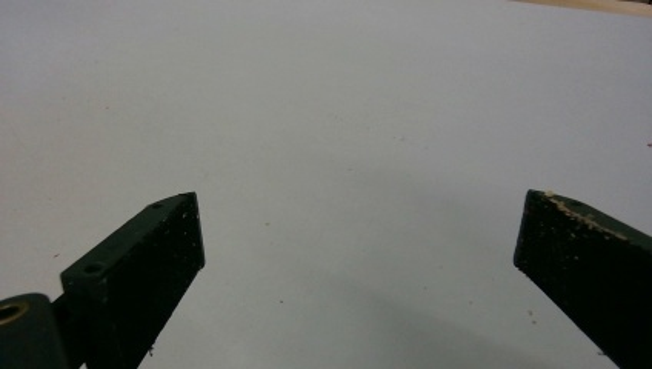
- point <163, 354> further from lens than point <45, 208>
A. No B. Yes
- A.
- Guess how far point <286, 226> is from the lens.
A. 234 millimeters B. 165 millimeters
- B.
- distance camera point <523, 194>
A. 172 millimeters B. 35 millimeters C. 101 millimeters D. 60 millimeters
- A.
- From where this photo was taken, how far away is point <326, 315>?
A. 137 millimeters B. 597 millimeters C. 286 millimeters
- A.
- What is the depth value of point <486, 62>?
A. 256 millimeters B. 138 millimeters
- A.
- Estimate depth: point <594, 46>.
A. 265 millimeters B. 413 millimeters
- A.
